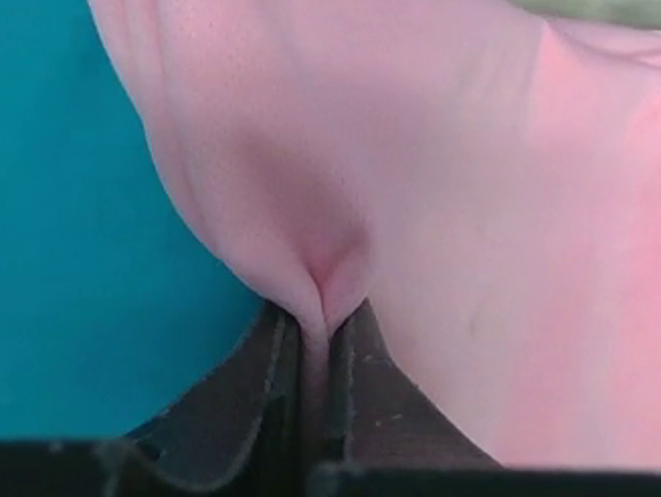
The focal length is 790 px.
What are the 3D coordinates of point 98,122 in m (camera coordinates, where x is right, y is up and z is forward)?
(-0.069, 0.038, 0.236)

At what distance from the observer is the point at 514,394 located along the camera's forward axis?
20.8 cm

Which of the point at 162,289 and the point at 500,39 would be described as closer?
the point at 500,39

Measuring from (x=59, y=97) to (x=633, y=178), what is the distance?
16.9 centimetres

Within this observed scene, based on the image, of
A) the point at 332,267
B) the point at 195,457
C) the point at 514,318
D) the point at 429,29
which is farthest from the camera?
the point at 514,318

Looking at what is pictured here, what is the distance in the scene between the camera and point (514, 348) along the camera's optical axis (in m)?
0.208

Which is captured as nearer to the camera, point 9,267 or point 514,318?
point 514,318

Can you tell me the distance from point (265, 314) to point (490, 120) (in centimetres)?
9.6

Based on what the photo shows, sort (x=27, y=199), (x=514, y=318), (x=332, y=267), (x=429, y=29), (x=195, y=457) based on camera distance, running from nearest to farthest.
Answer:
1. (x=195, y=457)
2. (x=332, y=267)
3. (x=429, y=29)
4. (x=514, y=318)
5. (x=27, y=199)

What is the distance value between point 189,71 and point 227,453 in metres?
0.092

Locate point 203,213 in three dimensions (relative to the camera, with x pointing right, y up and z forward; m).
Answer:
(-0.023, 0.006, 0.144)

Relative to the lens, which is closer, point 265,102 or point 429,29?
point 265,102

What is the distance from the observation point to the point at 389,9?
18.0 centimetres

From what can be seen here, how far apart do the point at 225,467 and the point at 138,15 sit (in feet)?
0.354

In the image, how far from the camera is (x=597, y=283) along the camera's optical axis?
22.3 cm

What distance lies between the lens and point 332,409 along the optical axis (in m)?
0.092

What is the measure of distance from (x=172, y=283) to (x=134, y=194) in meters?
0.029

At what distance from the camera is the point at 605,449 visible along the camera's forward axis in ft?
0.731

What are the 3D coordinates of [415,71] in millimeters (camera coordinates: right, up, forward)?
(20, 42, 185)

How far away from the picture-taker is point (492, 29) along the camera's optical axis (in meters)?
0.196

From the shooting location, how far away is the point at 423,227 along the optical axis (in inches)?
7.42

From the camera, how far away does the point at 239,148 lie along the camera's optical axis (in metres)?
0.150
